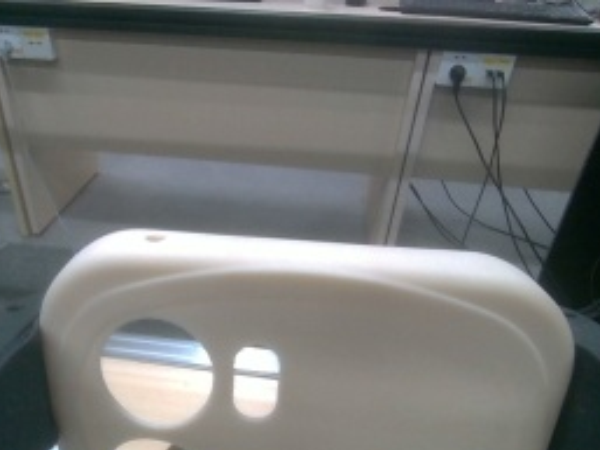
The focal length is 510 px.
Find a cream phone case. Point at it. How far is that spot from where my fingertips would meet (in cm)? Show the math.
Where the fingertips would meet: pixel (273, 310), depth ≈ 11.2 cm
Cream phone case: pixel (346, 395), depth ≈ 7.6 cm
Forward = object depth - fingertip depth = 7.6 - 11.2 = -3.6 cm
Right of the fingertips ≈ 0.8 cm
Down from the fingertips ≈ 1.1 cm
Distance = √(forward² + right² + down²) = √((-3.6)² + 0.8² + 1.1²) = 3.8 cm
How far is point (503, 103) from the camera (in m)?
1.245
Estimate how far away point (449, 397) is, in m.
0.075
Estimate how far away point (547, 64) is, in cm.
118.7
